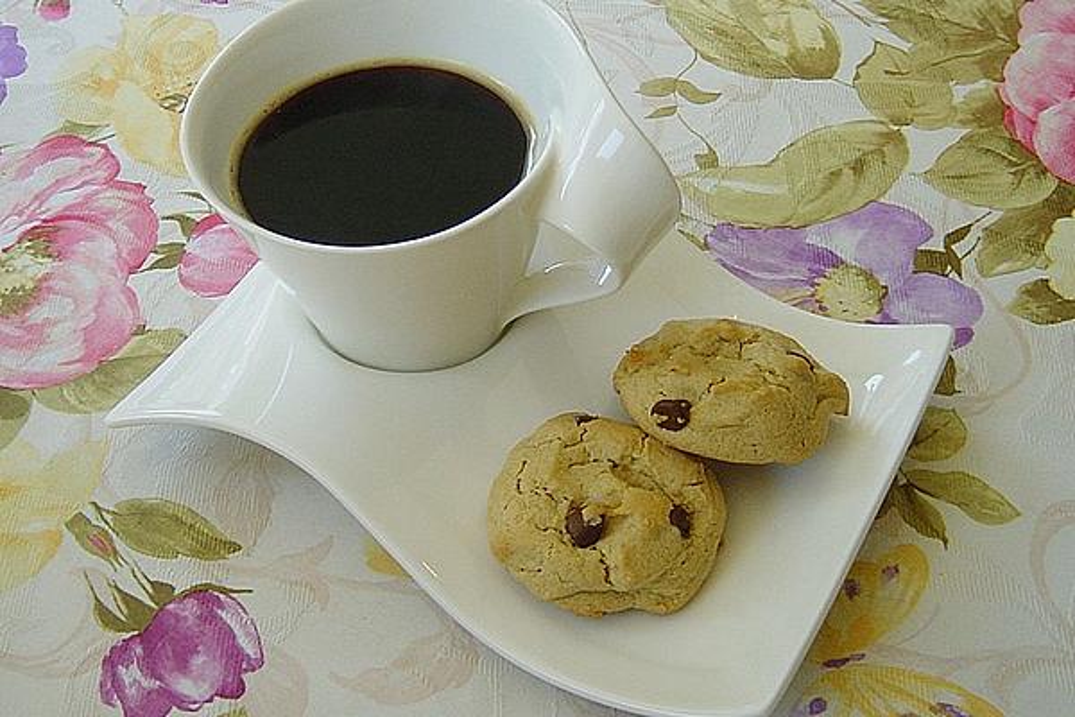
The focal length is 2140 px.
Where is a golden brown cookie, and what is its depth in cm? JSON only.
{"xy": [730, 391], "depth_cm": 52.7}
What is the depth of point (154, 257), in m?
0.629
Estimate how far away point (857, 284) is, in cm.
61.0
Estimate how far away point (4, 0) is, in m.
0.717
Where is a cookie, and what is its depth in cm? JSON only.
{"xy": [604, 518], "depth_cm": 51.8}
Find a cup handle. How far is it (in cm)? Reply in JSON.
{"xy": [601, 212], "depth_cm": 52.3}
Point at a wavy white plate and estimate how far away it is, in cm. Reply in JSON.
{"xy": [509, 395], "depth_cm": 56.5}
